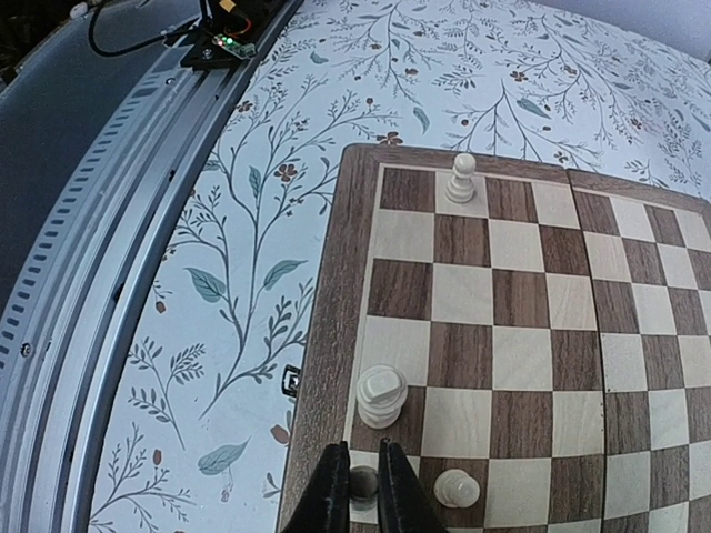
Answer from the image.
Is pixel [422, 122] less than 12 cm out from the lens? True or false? false
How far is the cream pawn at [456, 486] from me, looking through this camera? about 11.3 cm
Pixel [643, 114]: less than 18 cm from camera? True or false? false
